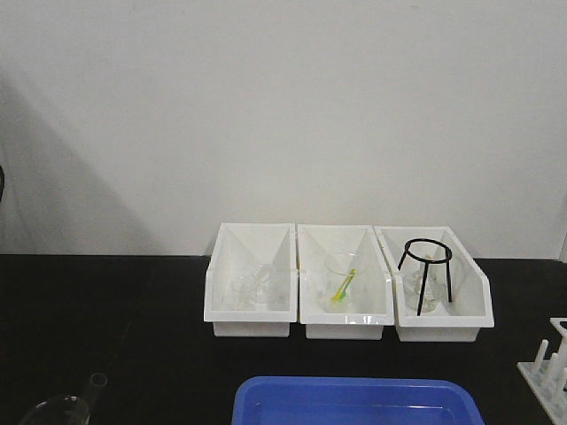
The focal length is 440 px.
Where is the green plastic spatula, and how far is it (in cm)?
(342, 292), 83.3 cm
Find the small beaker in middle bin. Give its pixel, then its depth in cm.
(337, 266), 90.5 cm
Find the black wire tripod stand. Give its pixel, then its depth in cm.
(406, 253), 89.4 cm
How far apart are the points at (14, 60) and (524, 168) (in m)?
1.03
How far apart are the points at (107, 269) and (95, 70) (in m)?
0.42
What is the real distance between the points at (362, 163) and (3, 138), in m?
0.74
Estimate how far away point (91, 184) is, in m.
0.94
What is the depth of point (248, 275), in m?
0.93
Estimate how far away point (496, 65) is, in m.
0.83
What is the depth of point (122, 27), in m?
0.81
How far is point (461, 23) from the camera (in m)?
0.80
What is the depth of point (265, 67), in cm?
83.3
